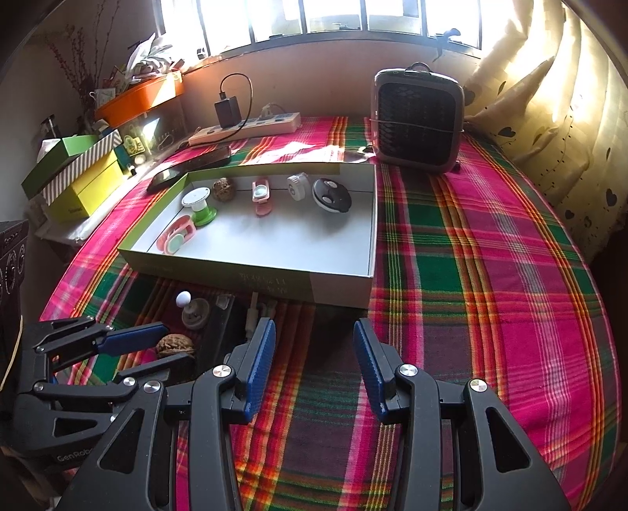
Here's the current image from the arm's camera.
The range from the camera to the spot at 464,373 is 121 mm.
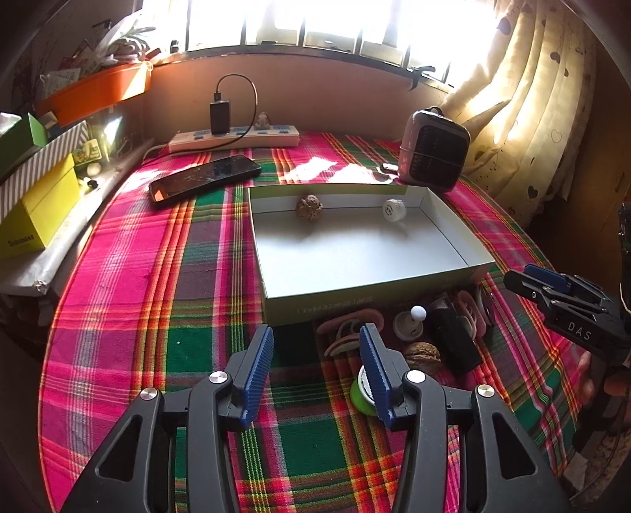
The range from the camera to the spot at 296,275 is 209 mm.
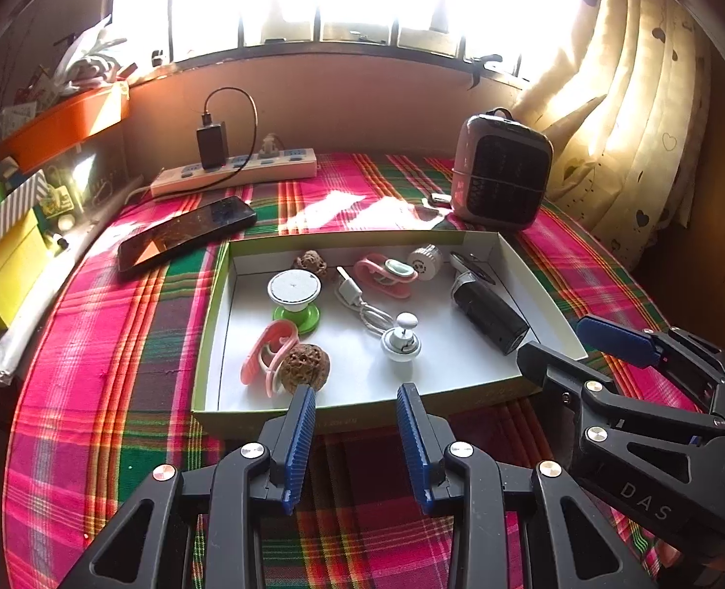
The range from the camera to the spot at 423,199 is 378 mm.
